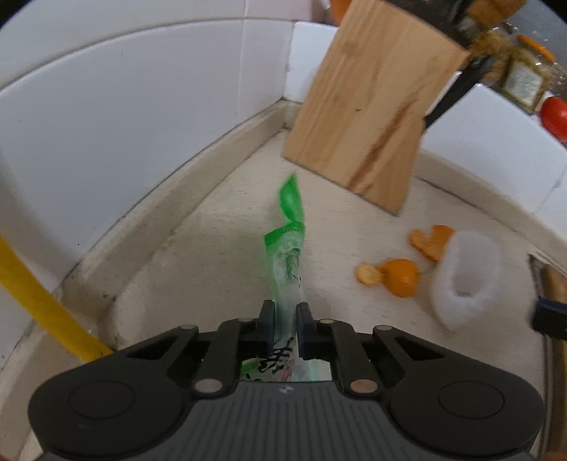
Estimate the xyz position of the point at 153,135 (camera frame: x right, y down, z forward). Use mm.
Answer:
(-101, -83, 172)

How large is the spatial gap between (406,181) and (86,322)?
12.35 inches

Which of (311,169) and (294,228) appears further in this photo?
(311,169)

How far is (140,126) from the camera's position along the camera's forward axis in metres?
0.15

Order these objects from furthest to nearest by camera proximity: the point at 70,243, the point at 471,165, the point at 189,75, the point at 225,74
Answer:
the point at 471,165, the point at 225,74, the point at 189,75, the point at 70,243

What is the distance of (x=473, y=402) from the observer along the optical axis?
4.3 cm

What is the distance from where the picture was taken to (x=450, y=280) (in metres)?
0.17

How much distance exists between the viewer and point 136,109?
144 millimetres

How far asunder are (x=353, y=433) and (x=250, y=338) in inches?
2.24

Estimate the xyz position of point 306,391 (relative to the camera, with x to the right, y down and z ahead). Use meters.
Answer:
(0.005, 0.036, 0.058)

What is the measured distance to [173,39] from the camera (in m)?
0.13

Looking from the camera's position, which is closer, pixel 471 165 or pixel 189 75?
pixel 189 75

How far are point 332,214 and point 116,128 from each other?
210mm

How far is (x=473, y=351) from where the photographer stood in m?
0.18

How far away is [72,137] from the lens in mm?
105

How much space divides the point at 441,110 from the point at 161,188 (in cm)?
26.3

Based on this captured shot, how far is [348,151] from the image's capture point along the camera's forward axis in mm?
260
